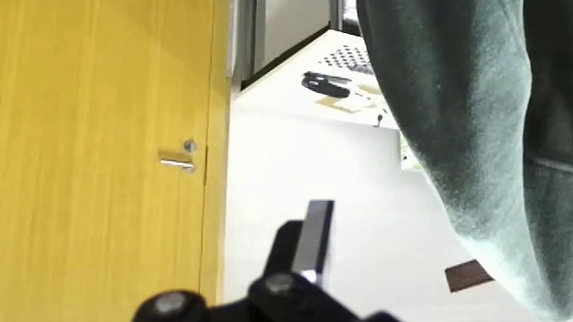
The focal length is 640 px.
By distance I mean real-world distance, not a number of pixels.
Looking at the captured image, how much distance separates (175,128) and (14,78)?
47.0cm

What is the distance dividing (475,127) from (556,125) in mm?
54

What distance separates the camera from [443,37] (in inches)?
9.28

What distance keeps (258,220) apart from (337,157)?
0.38m

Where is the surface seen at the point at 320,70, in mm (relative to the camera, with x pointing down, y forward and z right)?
(-260, 1810, 99)

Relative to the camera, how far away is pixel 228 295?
2.06m

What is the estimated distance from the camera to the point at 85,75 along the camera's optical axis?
207.6cm

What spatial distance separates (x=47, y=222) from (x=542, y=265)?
1847 mm

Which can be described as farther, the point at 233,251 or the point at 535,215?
the point at 233,251

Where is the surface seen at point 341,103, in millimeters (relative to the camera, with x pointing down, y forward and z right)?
(-183, 1997, 177)

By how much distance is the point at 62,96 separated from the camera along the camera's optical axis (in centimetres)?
203.5

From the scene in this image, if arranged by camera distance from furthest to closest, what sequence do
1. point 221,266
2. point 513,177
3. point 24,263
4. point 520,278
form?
point 221,266
point 24,263
point 520,278
point 513,177

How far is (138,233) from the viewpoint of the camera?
79.15 inches

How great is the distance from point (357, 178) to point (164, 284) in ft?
2.48

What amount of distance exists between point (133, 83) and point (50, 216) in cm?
47.8

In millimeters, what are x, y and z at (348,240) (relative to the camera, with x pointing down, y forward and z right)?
(281, 2232, 223)

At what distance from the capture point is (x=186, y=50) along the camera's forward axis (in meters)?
2.22

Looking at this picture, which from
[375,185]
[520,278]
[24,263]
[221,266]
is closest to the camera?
[520,278]

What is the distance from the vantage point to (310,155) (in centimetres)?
226.9

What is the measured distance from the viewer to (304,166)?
225.1cm

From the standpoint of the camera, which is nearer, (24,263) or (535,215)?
(535,215)

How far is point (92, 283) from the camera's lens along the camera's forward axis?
6.340ft

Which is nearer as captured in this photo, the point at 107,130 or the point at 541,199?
the point at 541,199
